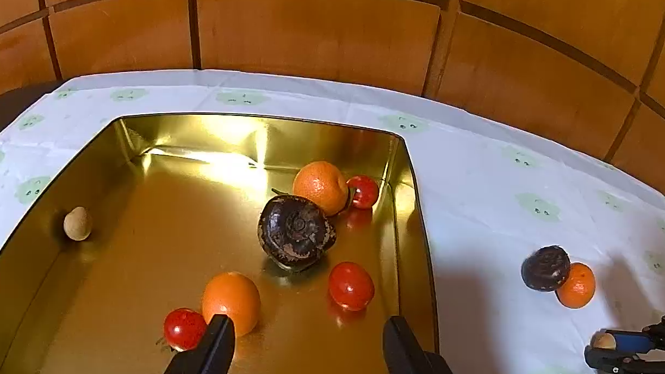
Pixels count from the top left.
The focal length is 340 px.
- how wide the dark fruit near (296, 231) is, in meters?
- about 0.050 m
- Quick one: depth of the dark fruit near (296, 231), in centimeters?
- about 21.5 cm
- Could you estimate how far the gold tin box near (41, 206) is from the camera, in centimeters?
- about 20.0 cm
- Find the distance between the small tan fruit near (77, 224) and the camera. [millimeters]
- about 222 mm
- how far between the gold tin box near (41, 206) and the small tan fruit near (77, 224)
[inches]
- about 1.4 in
